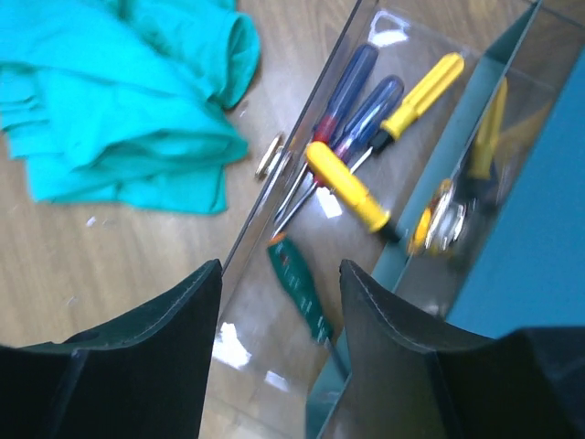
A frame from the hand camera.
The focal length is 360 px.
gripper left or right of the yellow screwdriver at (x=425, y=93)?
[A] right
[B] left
[B]
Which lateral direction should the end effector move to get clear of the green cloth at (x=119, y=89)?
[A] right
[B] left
[A]
